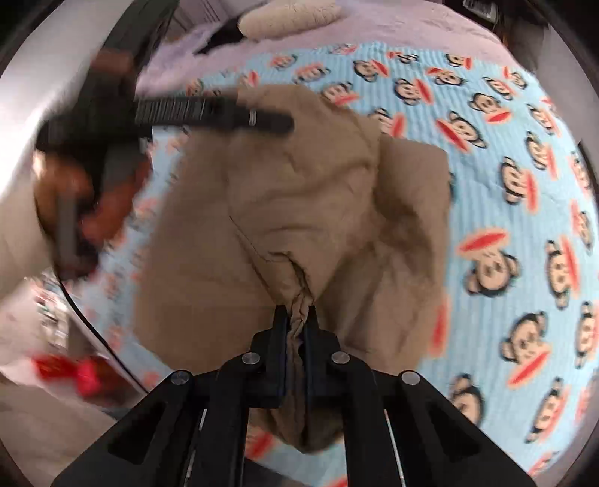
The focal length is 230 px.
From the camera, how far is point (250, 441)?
7.8 in
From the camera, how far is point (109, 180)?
4.5 in
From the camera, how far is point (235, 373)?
2.7 in
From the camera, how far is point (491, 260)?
7.6 in
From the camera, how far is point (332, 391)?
2.6 in
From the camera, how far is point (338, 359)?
3.0 in
